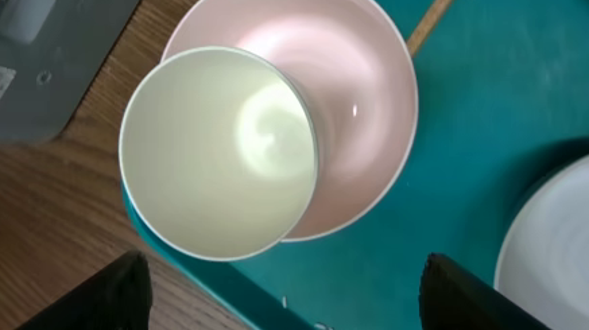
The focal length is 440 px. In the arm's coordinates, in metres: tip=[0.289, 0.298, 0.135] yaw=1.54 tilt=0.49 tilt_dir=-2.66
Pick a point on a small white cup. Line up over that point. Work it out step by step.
Small white cup: at (186, 119)
Going straight down, the gripper lands at: (343, 192)
Gap right in the image ≈ -0.063 m
Gap up in the image ≈ 0.032 m
Image right, in the arm's axes = (cos(yaw), sin(yaw)) = (cos(1.54), sin(1.54)) = (0.031, 1.000)
Image up, in the arm's axes = (-sin(yaw), cos(yaw)) = (-1.000, 0.031)
Move = gap right × image right + gap up × image up = -0.063 × (0.031, 1.000) + 0.032 × (-1.000, 0.031) = (-0.034, -0.062) m
Target = tip + move = (0.289, 0.298) + (-0.034, -0.062) = (0.255, 0.236) m
Length of the move = √((-0.034)² + (-0.062)²) = 0.071 m
Already lined up (within 0.02 m)? 0.071 ≥ 0.02, so no
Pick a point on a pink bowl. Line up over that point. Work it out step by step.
Pink bowl: at (289, 14)
Going straight down, the gripper lands at: (343, 192)
Gap right in the image ≈ -0.023 m
Gap up in the image ≈ 0.079 m
Image right, in the arm's axes = (cos(yaw), sin(yaw)) = (cos(1.54), sin(1.54)) = (0.031, 1.000)
Image up, in the arm's axes = (-sin(yaw), cos(yaw)) = (-1.000, 0.031)
Move = gap right × image right + gap up × image up = -0.023 × (0.031, 1.000) + 0.079 × (-1.000, 0.031) = (-0.080, -0.021) m
Target = tip + move = (0.289, 0.298) + (-0.080, -0.021) = (0.209, 0.277) m
Length of the move = √((-0.080)² + (-0.021)²) = 0.083 m
Already lined up (within 0.02 m)? 0.083 ≥ 0.02, so no
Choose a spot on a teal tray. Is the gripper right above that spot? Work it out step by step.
Teal tray: at (554, 77)
Going straight down, the gripper lands at: (343, 192)
Gap right in the image ≈ 0.094 m
Gap up in the image ≈ 0.052 m
Image right, in the arm's axes = (cos(yaw), sin(yaw)) = (cos(1.54), sin(1.54)) = (0.031, 1.000)
Image up, in the arm's axes = (-sin(yaw), cos(yaw)) = (-1.000, 0.031)
Move = gap right × image right + gap up × image up = 0.094 × (0.031, 1.000) + 0.052 × (-1.000, 0.031) = (-0.049, 0.096) m
Target = tip + move = (0.289, 0.298) + (-0.049, 0.096) = (0.240, 0.394) m
Length of the move = √((-0.049)² + 0.096²) = 0.108 m
Lined up (within 0.02 m)? 0.108 ≥ 0.02, so no
